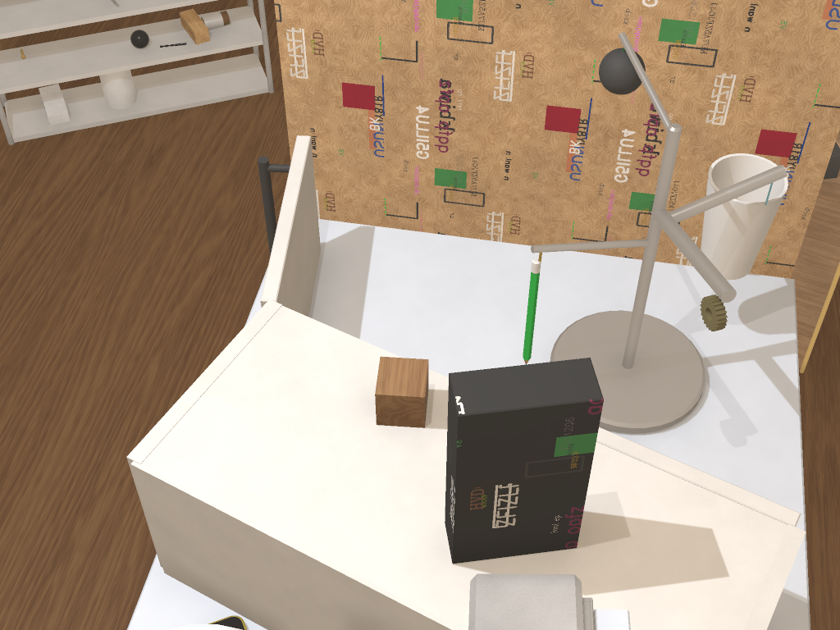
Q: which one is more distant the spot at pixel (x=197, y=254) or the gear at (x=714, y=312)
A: The spot at pixel (x=197, y=254) is the more distant one.
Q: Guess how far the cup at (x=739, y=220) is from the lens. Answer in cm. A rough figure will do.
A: Close to 105 cm.
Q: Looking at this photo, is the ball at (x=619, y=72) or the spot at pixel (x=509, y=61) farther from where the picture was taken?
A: The spot at pixel (x=509, y=61) is deeper.
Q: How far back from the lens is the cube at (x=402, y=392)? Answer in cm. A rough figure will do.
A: Maybe 89 cm.
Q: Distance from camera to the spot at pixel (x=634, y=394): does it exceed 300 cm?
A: No
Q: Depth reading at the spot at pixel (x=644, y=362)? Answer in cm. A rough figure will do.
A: About 115 cm from the camera.
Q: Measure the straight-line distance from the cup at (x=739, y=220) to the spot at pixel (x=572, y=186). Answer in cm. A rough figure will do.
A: Around 27 cm, point to point.
